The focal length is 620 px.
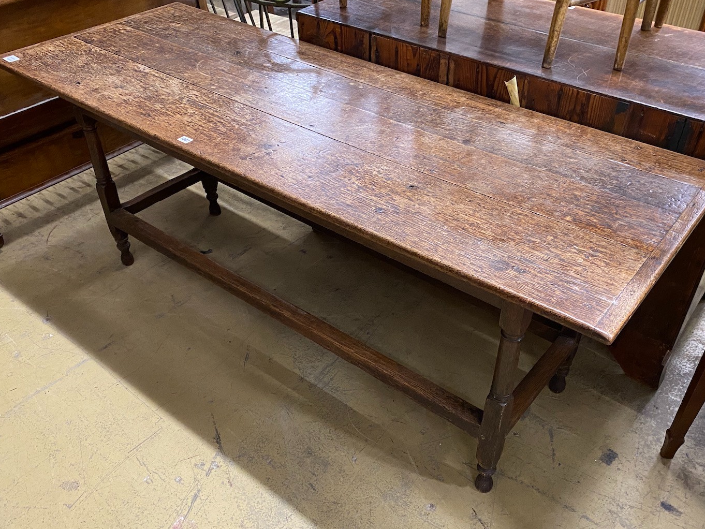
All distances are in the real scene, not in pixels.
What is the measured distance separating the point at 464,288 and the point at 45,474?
1308 mm

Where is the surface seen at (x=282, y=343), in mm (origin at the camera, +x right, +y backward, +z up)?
(-244, -2165, -275)

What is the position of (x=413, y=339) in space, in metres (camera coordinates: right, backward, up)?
(0.21, -2.16, -0.26)

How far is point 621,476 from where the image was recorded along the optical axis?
5.65ft

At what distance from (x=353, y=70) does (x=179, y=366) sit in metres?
1.13

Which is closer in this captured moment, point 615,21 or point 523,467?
point 523,467

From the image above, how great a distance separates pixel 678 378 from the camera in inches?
78.9

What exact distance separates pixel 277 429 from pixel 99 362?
2.26 feet

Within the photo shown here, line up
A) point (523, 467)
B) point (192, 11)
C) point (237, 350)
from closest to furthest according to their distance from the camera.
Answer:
point (523, 467)
point (237, 350)
point (192, 11)

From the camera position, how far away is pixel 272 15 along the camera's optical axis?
194 inches

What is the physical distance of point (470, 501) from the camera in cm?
168

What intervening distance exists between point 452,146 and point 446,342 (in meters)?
0.79

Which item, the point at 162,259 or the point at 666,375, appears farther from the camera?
the point at 162,259

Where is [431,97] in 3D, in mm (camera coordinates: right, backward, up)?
(237, -1862, 496)

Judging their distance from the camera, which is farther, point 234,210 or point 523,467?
point 234,210

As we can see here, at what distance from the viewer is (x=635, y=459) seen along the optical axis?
1767 mm

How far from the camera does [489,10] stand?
2277mm

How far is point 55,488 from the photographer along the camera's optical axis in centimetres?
173

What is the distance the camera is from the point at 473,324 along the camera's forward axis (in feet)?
7.31

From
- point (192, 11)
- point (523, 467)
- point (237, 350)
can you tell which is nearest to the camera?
point (523, 467)

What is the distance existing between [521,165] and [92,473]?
1.45 m

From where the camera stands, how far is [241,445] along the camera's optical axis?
1832 millimetres

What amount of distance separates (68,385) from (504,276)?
4.95 feet
